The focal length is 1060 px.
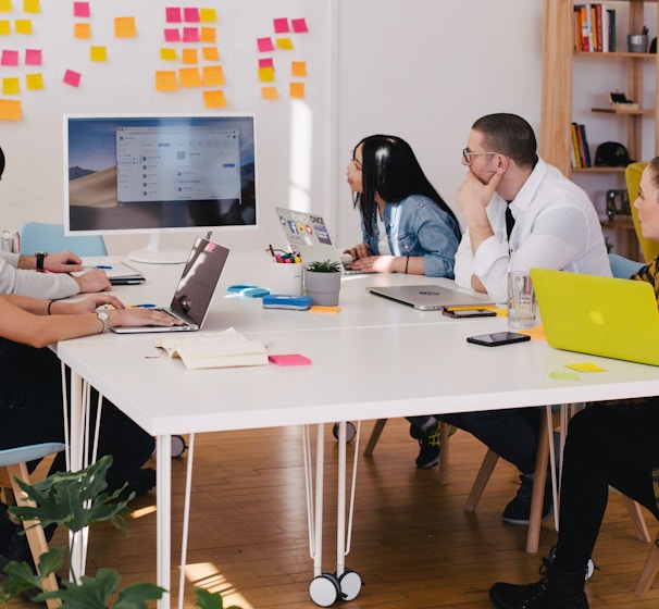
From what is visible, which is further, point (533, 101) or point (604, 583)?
point (533, 101)

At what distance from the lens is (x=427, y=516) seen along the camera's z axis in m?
3.04

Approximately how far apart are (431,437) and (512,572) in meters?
0.95

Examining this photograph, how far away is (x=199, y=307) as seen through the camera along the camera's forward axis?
7.60ft

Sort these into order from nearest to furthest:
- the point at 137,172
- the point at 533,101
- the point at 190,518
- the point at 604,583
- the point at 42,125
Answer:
the point at 604,583 → the point at 190,518 → the point at 137,172 → the point at 42,125 → the point at 533,101

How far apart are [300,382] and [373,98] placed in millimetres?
3750

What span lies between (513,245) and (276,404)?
4.93 ft

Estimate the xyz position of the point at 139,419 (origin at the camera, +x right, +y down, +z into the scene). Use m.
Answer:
(-0.29, 0.18, 1.62)

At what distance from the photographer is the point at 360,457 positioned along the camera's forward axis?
12.1 ft

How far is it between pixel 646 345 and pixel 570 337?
18cm

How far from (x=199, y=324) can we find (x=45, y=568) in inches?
44.0

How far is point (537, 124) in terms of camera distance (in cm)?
576

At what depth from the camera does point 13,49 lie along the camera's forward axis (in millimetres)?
4785

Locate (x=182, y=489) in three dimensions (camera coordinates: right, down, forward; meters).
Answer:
(-0.45, 0.57, 3.25)

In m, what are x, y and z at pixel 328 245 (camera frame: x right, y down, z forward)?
(0.00, -0.17, 2.96)

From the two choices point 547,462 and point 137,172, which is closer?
point 547,462

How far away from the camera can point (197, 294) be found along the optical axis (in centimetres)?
237

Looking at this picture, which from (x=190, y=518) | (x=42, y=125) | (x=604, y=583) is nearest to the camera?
(x=604, y=583)

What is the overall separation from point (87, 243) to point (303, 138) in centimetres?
154

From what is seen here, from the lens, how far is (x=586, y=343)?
81.2 inches

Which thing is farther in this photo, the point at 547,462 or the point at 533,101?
the point at 533,101

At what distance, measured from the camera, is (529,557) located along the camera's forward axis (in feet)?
8.94

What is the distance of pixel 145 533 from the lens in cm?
290
